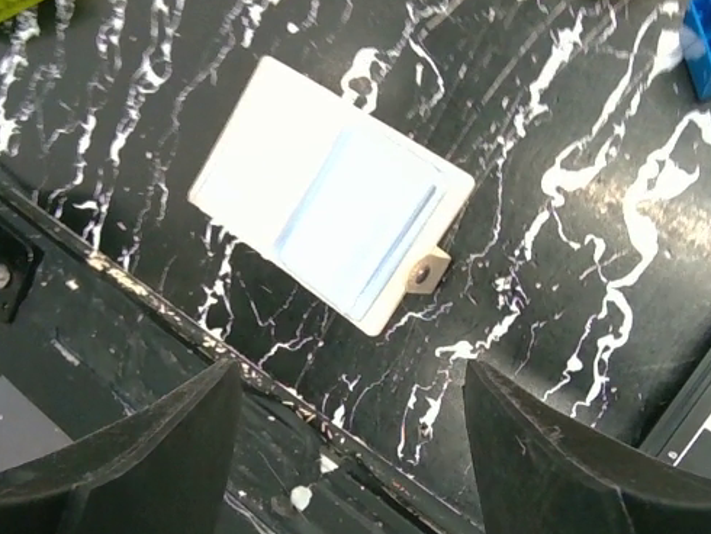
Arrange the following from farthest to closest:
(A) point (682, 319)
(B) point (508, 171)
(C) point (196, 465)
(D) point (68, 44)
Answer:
(D) point (68, 44)
(B) point (508, 171)
(A) point (682, 319)
(C) point (196, 465)

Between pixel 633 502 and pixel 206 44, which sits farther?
pixel 206 44

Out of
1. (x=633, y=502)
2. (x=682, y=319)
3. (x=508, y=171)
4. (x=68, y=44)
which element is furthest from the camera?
(x=68, y=44)

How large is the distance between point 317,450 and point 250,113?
213 mm

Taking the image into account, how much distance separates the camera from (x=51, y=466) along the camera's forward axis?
0.259ft

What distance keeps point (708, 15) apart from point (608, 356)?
0.15 meters

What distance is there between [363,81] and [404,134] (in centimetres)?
4.2

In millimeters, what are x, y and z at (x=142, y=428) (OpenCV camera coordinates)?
(-36, 28, 96)

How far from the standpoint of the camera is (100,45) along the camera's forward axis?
1.393 feet

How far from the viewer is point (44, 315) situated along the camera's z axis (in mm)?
441

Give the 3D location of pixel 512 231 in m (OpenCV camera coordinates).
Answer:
(0.082, -0.018, 0.297)

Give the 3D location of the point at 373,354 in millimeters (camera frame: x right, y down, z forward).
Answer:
(10, 51, 326)

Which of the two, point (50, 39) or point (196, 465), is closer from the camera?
point (196, 465)

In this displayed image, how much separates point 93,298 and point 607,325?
1.151ft

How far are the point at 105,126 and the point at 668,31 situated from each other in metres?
0.36

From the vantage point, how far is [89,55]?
429 millimetres

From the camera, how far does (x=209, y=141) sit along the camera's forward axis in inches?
14.98

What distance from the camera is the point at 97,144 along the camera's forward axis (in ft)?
1.38

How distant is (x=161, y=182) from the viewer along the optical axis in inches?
15.58

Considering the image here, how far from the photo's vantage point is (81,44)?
0.43 metres

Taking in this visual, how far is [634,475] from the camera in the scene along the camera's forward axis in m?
0.08

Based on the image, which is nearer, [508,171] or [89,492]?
[89,492]

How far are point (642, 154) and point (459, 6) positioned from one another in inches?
4.96
